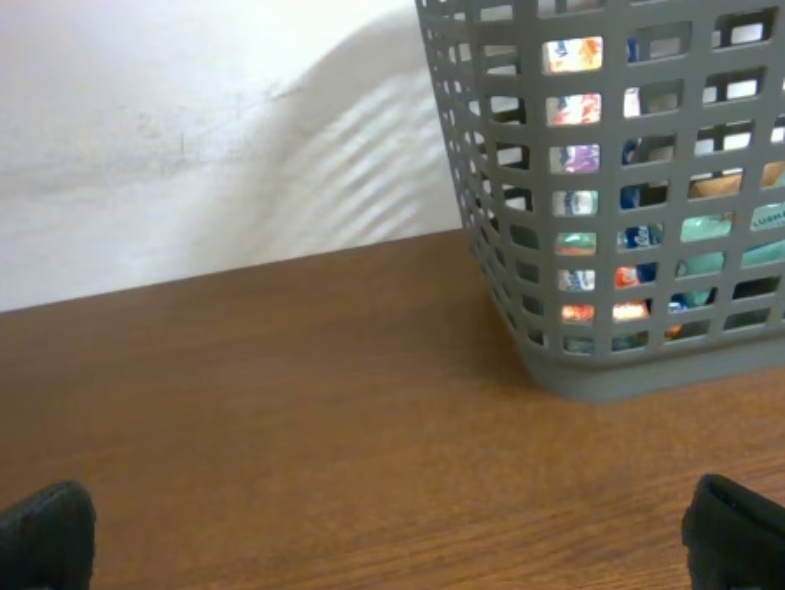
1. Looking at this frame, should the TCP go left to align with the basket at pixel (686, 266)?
no
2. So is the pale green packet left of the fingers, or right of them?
right
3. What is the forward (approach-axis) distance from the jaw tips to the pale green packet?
21.5 cm
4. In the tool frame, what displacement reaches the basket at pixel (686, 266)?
15.0 cm right, 4.2 cm down, 21.6 cm forward
